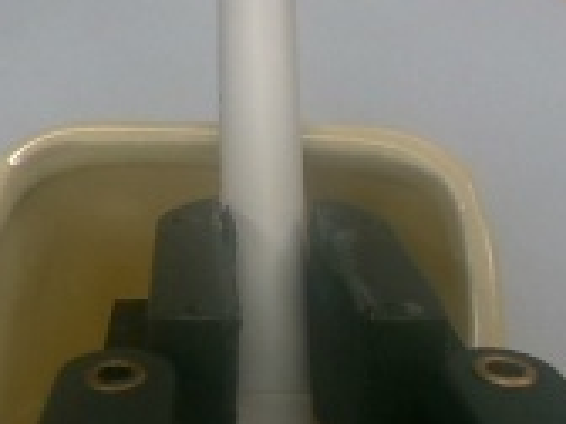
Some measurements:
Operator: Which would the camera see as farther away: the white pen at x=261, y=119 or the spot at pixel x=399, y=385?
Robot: white pen at x=261, y=119
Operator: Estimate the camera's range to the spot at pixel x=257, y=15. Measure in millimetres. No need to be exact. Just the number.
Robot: 114
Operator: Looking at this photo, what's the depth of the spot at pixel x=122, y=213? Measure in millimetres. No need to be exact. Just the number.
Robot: 133
